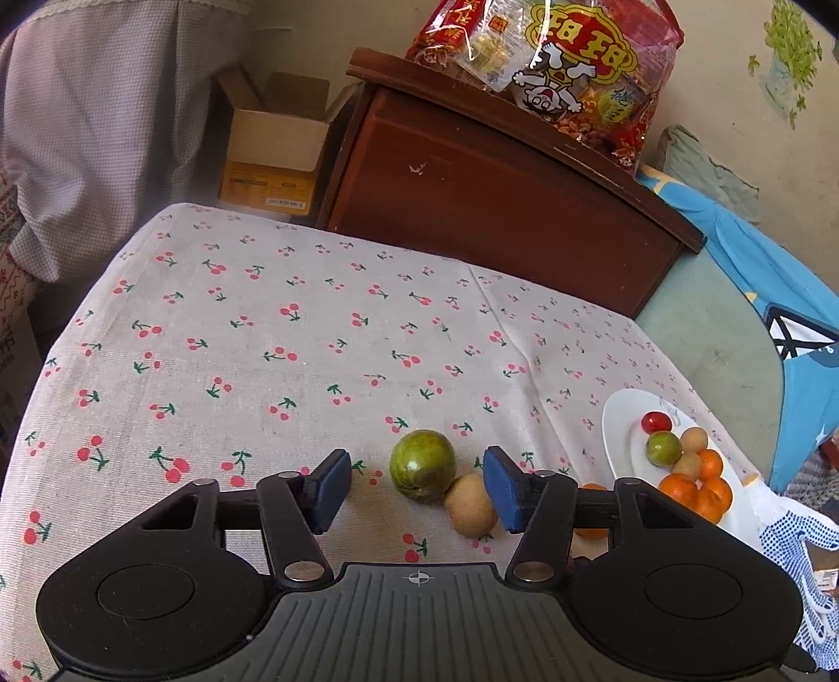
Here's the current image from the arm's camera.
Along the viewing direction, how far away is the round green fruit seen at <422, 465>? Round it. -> 0.16 meters
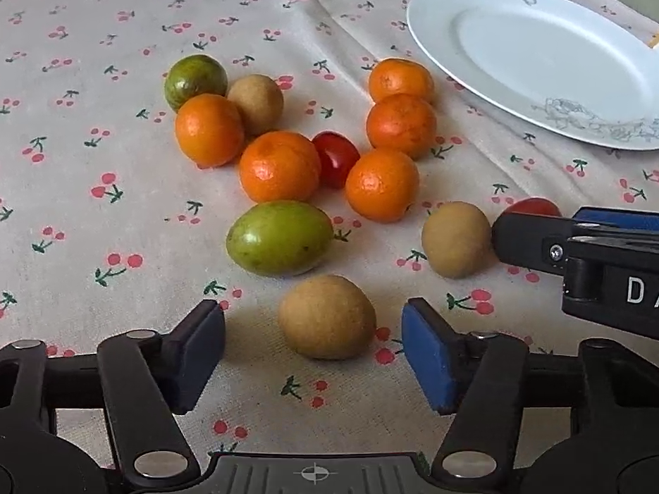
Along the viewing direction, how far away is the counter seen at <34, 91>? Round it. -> 0.24 meters
